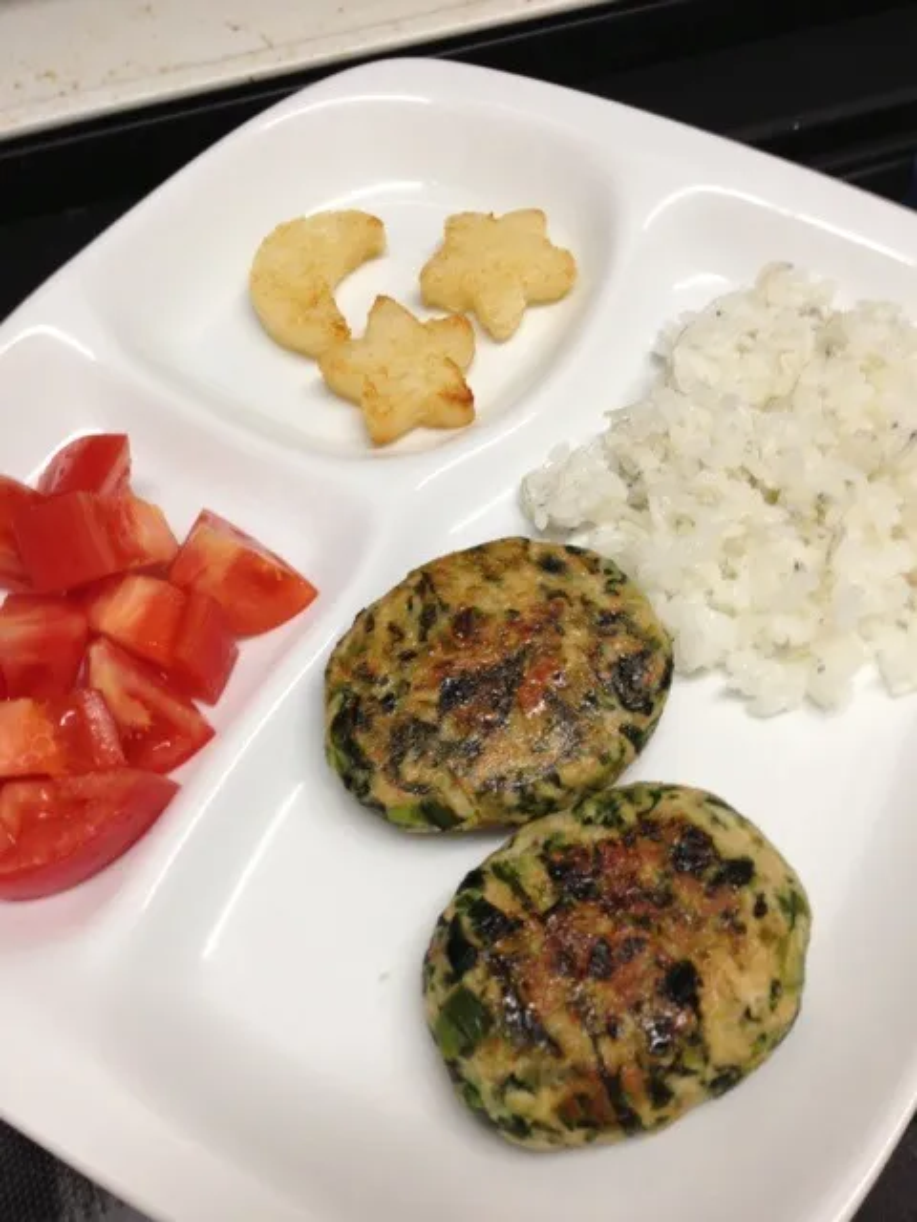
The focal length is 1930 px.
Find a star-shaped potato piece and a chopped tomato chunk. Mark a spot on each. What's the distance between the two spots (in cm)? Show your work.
Star-shaped potato piece: pixel (404, 371), depth ≈ 44.5 cm
Chopped tomato chunk: pixel (90, 539), depth ≈ 41.3 cm
Offset across the image ≈ 7.7 cm
Depth offset = 44.5 - 41.3 = 3.2 cm
Distance = sqrt(offset across the image^2 + depth offset^2) = sqrt(7.7^2 + 3.2^2) = 8.3 cm
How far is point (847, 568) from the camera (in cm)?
40.2
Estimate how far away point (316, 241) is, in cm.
47.4
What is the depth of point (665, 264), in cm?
46.7
